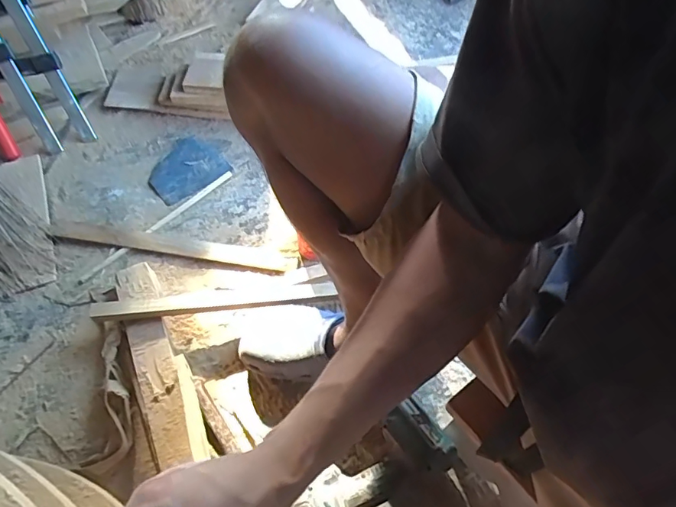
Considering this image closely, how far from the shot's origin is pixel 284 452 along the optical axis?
1.044 ft

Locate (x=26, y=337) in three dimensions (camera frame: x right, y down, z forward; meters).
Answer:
(-0.485, 0.130, 0.766)

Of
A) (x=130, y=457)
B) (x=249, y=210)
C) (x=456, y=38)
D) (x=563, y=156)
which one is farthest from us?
(x=456, y=38)

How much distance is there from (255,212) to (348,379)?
0.58 meters

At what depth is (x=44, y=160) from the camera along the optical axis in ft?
3.08

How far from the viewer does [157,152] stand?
37.40 inches

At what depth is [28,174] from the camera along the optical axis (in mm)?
923

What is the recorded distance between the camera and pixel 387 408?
1.186 feet

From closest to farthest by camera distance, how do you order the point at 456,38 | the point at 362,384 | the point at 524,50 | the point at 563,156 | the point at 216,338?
the point at 524,50, the point at 563,156, the point at 362,384, the point at 216,338, the point at 456,38

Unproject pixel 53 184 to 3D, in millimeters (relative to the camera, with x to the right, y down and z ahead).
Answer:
(-531, -129, 917)

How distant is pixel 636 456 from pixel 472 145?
226mm

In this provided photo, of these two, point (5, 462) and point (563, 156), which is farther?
point (5, 462)

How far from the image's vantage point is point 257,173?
91.4 cm

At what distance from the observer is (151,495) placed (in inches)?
11.07

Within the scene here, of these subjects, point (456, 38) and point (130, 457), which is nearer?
point (130, 457)

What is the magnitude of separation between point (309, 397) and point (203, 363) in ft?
1.46

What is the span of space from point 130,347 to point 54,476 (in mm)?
208

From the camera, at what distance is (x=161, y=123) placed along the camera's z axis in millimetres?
969

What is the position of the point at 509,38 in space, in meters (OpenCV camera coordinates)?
(0.099, -0.125, 0.285)

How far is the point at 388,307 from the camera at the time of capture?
0.37m

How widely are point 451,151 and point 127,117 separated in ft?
2.71

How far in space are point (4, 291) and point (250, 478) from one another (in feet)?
2.27

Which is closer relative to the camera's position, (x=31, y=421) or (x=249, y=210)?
(x=31, y=421)
